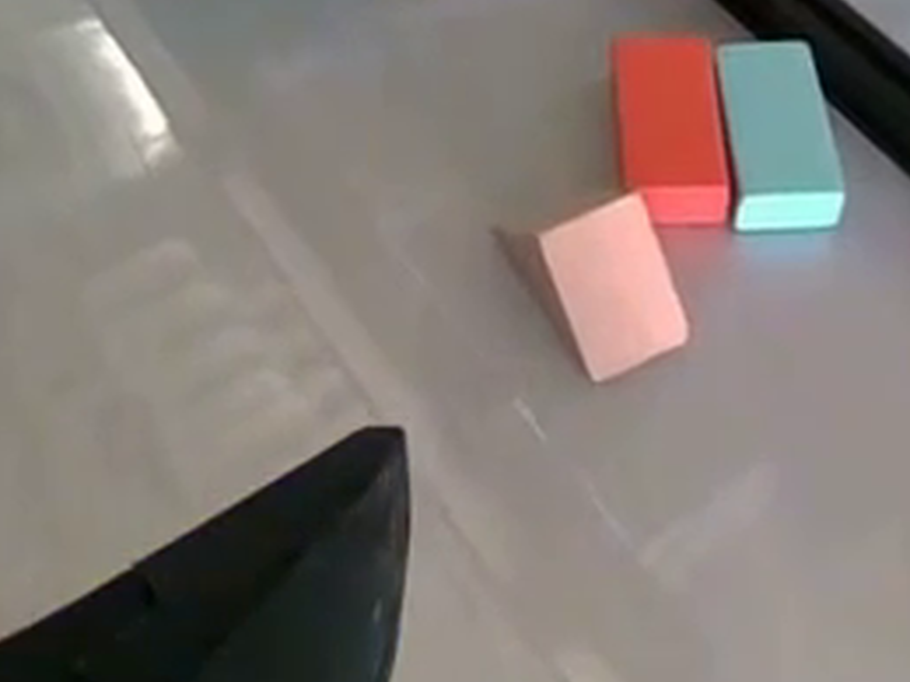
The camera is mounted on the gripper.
**Question:** Give the depth of the light blue-green block seen at (789,187) relative to the camera.
**Answer:** Approximately 30.9 centimetres

**Question:** What gripper opening do I need for the red block seen at (666,64)?
**Answer:** Approximately 2.9 centimetres

**Question:** The light blue-green block seen at (789,187) width?
**Answer:** Approximately 2.9 centimetres

